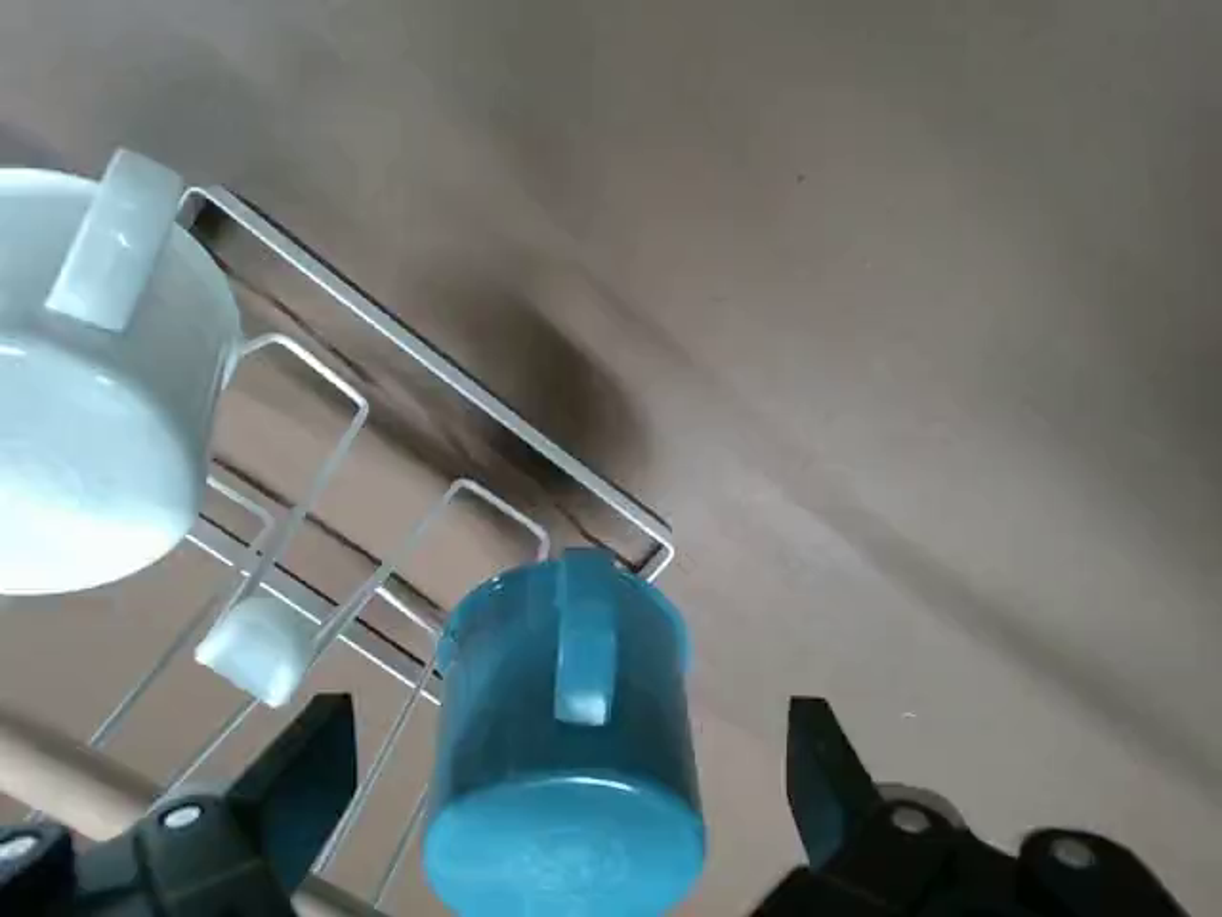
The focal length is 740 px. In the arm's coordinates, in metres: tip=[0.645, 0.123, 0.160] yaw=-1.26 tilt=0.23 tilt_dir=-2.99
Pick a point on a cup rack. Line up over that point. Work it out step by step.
Cup rack: at (443, 369)
Going straight down, the gripper lands at: (578, 687)
Gap right in the image ~ -0.069 m
Gap up in the image ~ 0.036 m
Image right, in the arm's axes = (cos(yaw), sin(yaw)) = (cos(-1.26), sin(-1.26)) = (0.306, -0.952)
Image up, in the arm's axes = (-sin(yaw), cos(yaw)) = (0.952, 0.306)
Move = gap right * image right + gap up * image up = -0.069 * (0.306, -0.952) + 0.036 * (0.952, 0.306) = (0.013, 0.077) m
Goal = tip + move = (0.645, 0.123) + (0.013, 0.077) = (0.658, 0.200) m
Length of the move = sqrt(0.013**2 + 0.077**2) = 0.078 m
Lined up to begin with (within 0.02 m)? 0.078 >= 0.02, so no
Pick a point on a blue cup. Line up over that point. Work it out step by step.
Blue cup: at (566, 746)
Going straight down, the gripper lands at: (578, 687)
Gap right in the image ~ -0.003 m
Gap up in the image ~ -0.010 m
Image right, in the arm's axes = (cos(yaw), sin(yaw)) = (cos(-1.26), sin(-1.26)) = (0.306, -0.952)
Image up, in the arm's axes = (-sin(yaw), cos(yaw)) = (0.952, 0.306)
Move = gap right * image right + gap up * image up = -0.003 * (0.306, -0.952) + (-0.010) * (0.952, 0.306) = (-0.010, 0.000) m
Goal = tip + move = (0.645, 0.123) + (-0.010, 0.000) = (0.635, 0.123) m
Length of the move = sqrt((-0.010)**2 + 0.000**2) = 0.010 m
Lined up to begin with (within 0.02 m)? 0.010 < 0.02, so yes
